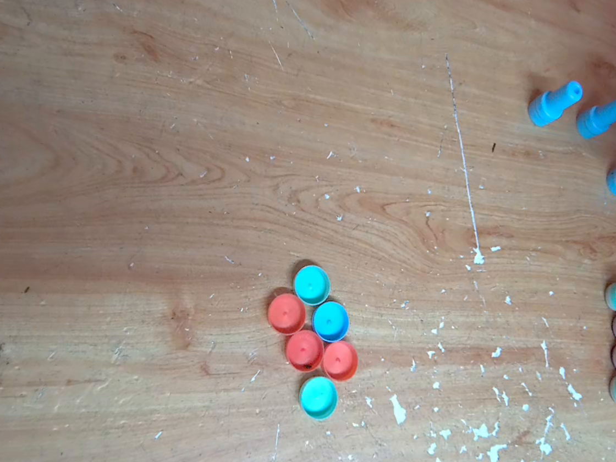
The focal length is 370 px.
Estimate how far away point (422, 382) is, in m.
0.284
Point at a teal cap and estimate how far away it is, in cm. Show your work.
Location: (320, 389)
Endpoints: (319, 377), (319, 419)
Size in pixels = 419 - 377 = 42 px
Actual size ≈ 2.7 cm
Distance = focal length · actual size / size in pixels = 370 · 2.7 / 42 = 23.8 cm
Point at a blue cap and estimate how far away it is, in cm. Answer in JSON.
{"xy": [330, 323], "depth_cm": 26.5}
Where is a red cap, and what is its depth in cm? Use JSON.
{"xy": [305, 344], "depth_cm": 25.7}
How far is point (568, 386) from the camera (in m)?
0.326
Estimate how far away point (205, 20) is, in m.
0.271
